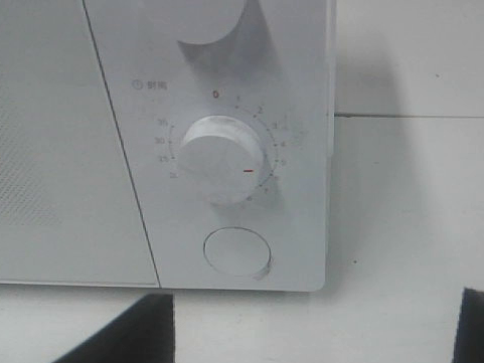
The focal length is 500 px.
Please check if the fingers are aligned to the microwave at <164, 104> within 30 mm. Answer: no
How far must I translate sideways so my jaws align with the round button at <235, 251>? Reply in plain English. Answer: Roughly 40 mm to the left for the round button at <235, 251>.
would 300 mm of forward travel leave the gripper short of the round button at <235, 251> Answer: no
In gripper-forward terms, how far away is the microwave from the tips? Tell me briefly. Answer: Roughly 119 mm.
